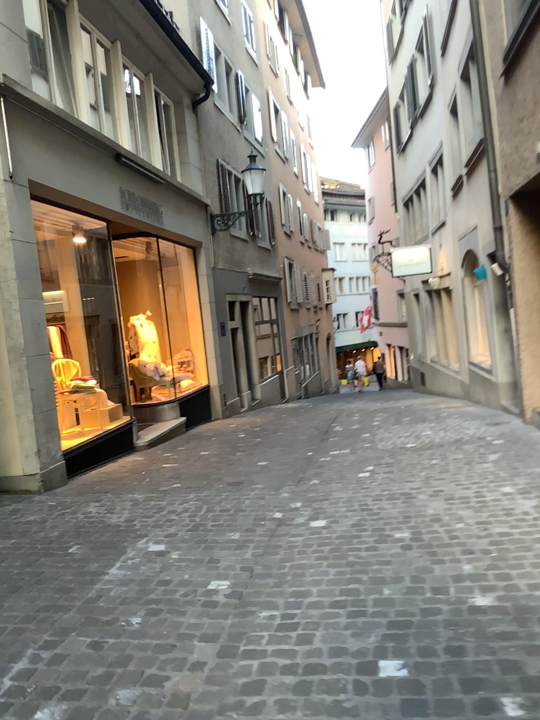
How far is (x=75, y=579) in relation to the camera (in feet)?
10.8

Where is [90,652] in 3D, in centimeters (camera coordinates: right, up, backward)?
(-76, -127, -253)

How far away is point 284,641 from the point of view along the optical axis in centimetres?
249

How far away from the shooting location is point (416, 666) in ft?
7.21

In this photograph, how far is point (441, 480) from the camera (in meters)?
4.62

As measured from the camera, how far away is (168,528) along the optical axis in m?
4.10

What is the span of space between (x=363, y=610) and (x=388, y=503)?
1.63 m

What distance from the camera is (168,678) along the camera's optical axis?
2.31 m

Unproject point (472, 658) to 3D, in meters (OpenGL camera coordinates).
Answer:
(0.75, -1.13, -2.21)

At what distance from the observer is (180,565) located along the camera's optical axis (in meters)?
3.42

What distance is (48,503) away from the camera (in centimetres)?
487

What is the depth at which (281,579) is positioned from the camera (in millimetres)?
3135

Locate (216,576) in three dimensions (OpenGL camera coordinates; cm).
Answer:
(-28, -122, -324)

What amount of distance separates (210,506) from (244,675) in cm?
235
